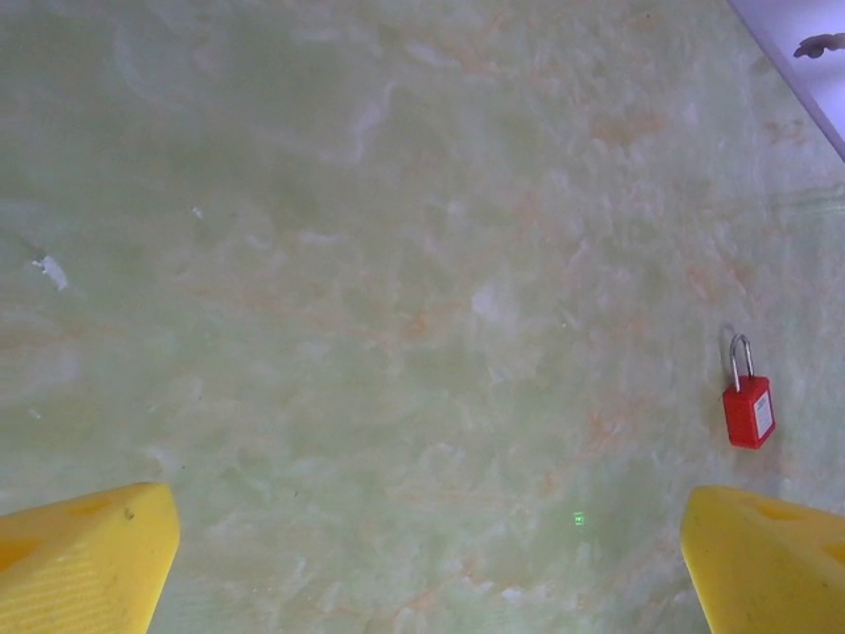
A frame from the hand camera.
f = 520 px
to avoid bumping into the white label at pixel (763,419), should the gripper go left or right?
Left.

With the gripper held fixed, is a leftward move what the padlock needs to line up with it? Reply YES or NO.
YES.

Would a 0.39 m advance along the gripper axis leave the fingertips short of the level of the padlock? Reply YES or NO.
NO.

